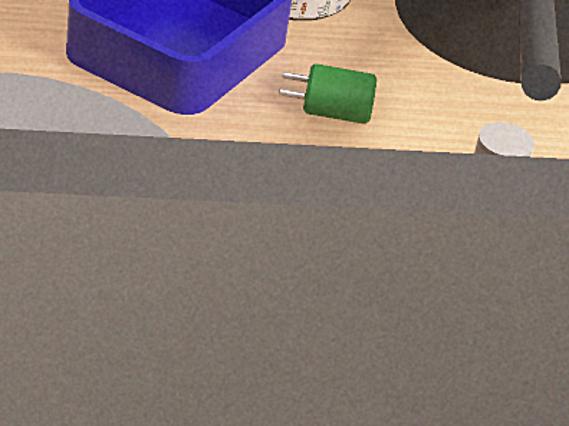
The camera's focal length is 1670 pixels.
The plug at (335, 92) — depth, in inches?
roughly 40.8 inches

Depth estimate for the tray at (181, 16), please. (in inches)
roughly 43.9 inches

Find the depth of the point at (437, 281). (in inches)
roughly 13.9 inches

